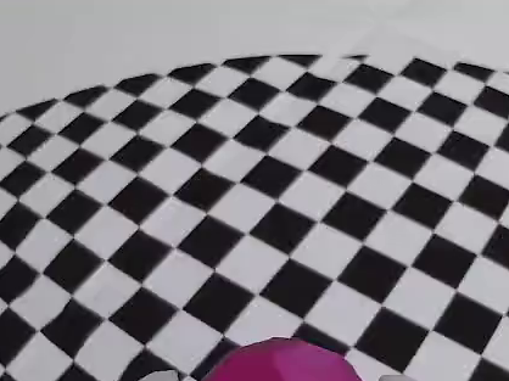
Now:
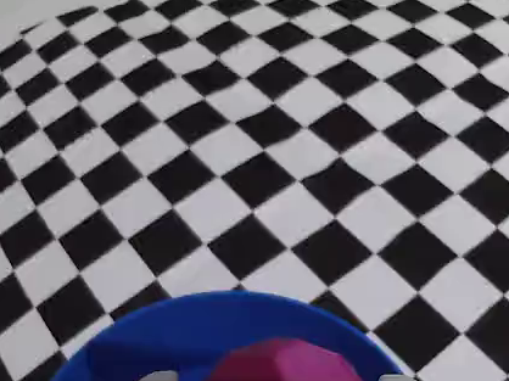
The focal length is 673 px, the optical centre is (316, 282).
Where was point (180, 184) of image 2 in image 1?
out of view
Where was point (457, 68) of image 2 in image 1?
[180, 169]
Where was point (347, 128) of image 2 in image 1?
[79, 264]
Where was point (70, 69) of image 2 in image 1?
out of view
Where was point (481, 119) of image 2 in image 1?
[204, 220]
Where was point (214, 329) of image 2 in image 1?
out of view
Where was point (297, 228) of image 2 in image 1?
[44, 377]
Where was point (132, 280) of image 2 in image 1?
out of view
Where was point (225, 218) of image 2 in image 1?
out of view
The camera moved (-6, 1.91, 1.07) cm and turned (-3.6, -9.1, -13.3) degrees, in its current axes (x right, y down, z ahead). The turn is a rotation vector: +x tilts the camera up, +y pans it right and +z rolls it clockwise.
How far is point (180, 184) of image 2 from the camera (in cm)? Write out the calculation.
Match in image 1: out of view, so can't triangulate
Estimated depth ~ 24.1 cm
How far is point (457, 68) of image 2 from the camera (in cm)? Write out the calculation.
Match in image 1: (180, 169)
Lens distortion: too large to triangulate
Estimated depth ~ 27.1 cm
